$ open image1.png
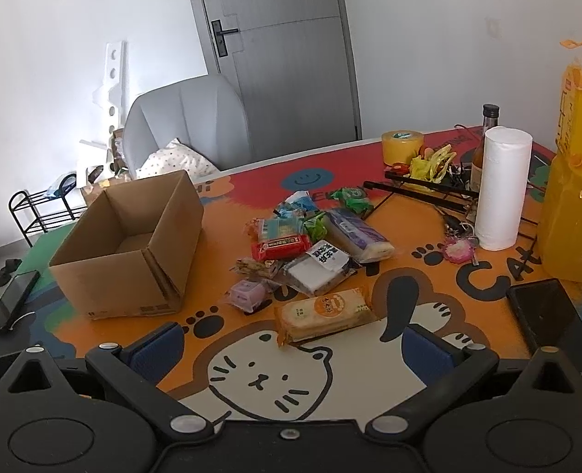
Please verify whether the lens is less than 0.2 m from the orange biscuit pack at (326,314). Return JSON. {"value": false}
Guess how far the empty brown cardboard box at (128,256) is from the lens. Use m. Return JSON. {"value_m": 0.34}
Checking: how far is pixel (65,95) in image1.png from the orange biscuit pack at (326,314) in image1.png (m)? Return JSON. {"value_m": 2.26}
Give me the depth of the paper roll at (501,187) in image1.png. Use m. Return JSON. {"value_m": 0.34}
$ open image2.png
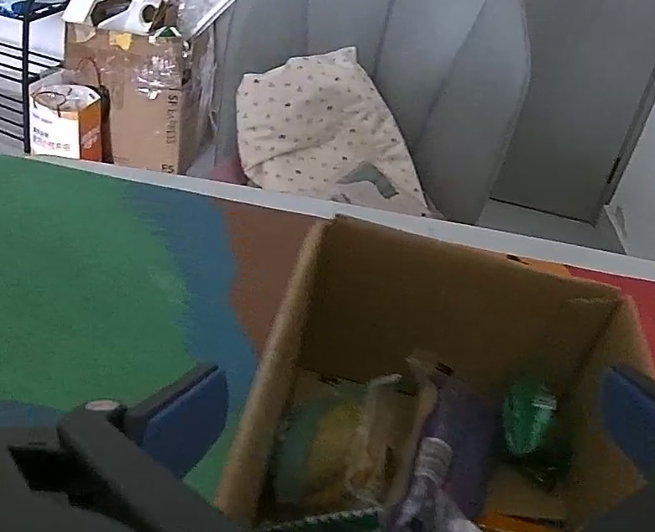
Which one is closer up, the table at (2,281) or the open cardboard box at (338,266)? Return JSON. {"value": "open cardboard box"}
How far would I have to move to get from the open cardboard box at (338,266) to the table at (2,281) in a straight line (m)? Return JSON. {"value_m": 0.22}
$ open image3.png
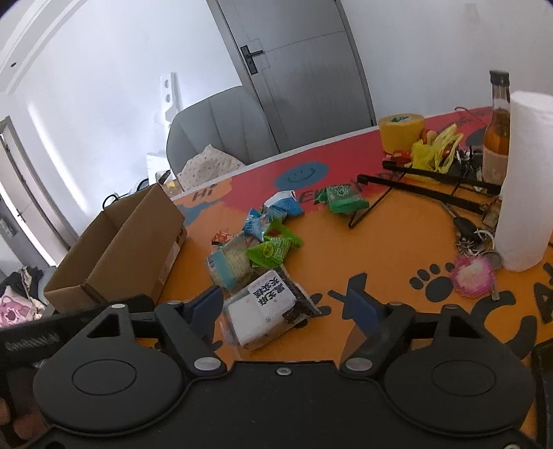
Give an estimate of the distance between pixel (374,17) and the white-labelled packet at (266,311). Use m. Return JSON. {"value_m": 1.48}
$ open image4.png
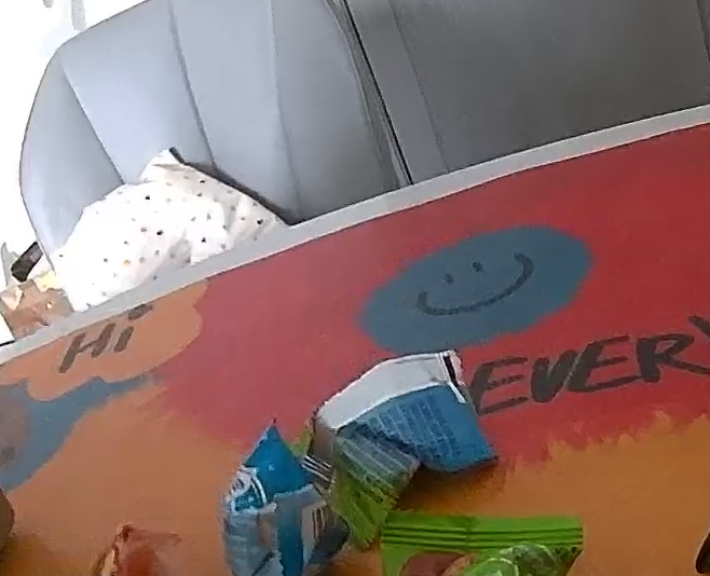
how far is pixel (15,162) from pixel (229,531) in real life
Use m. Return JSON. {"value_m": 2.01}
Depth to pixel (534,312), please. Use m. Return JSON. {"value_m": 0.29}
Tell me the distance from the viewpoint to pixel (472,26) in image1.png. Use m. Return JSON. {"value_m": 0.75}
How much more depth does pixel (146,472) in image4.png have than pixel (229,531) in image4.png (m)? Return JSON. {"value_m": 0.10}
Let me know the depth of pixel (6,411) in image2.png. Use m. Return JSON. {"value_m": 0.28}
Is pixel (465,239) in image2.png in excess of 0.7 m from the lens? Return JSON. {"value": false}
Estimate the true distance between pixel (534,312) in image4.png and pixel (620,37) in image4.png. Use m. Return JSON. {"value_m": 1.67}
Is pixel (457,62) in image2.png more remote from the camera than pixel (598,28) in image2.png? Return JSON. {"value": false}
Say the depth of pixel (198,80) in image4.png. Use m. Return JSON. {"value_m": 1.00}
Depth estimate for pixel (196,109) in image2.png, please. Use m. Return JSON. {"value_m": 1.75}
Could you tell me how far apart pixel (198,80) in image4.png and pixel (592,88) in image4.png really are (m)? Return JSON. {"value_m": 1.13}
